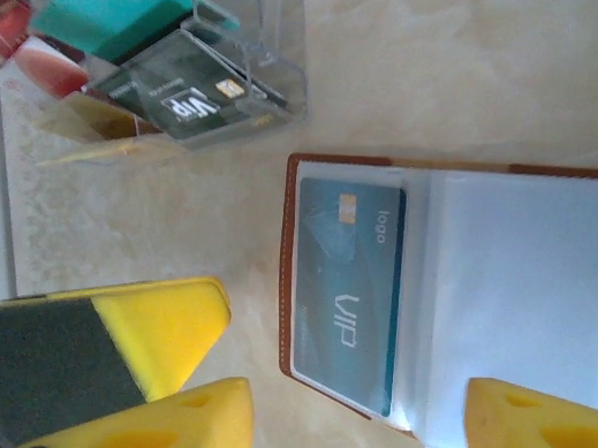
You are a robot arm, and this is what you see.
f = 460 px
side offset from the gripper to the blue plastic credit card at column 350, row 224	left: 3 mm
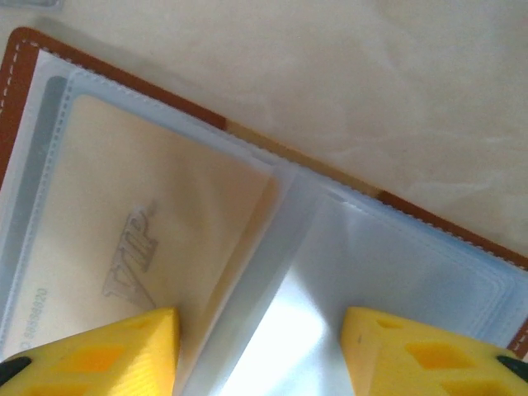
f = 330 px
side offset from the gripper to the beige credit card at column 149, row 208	left: 31 mm
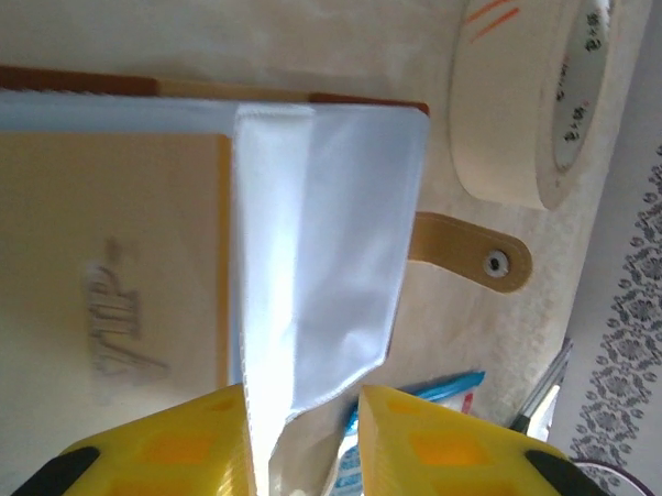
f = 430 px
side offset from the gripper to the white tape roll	right: 80 mm
